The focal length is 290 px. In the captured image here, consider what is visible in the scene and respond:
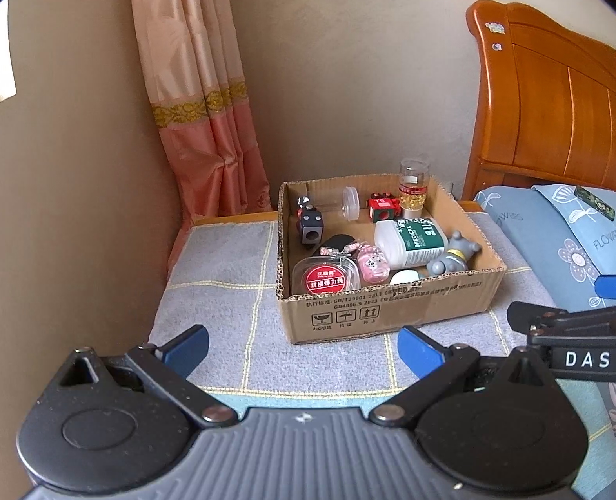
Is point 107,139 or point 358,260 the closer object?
point 358,260

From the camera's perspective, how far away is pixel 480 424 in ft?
0.16

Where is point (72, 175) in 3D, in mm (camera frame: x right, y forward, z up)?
(-415, 380, 136)

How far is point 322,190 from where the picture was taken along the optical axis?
18.12 inches

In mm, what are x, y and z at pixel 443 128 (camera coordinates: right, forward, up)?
(461, 857, 417)

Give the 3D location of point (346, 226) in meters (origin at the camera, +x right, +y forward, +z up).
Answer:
(0.059, 0.449, 0.036)

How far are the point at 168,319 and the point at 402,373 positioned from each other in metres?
0.28

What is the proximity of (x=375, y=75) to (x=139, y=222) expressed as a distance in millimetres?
785

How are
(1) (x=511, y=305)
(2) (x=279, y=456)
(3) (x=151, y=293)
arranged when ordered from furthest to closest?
(3) (x=151, y=293), (1) (x=511, y=305), (2) (x=279, y=456)

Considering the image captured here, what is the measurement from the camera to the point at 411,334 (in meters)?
0.12

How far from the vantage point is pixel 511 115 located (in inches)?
24.60

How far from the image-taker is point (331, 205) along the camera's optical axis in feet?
1.56

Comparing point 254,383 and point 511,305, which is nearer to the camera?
point 511,305

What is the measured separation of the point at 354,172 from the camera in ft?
3.27

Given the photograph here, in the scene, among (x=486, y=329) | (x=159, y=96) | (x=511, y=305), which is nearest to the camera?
(x=511, y=305)

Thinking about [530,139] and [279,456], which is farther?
[530,139]

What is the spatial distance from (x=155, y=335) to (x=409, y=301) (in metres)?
0.30

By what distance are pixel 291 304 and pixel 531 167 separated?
2.934 feet

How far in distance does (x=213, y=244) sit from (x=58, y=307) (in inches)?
11.95

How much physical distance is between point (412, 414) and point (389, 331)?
262 mm

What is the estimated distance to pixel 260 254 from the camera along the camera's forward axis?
425mm

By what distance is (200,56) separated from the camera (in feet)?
1.58

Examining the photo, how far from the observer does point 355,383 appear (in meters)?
0.27
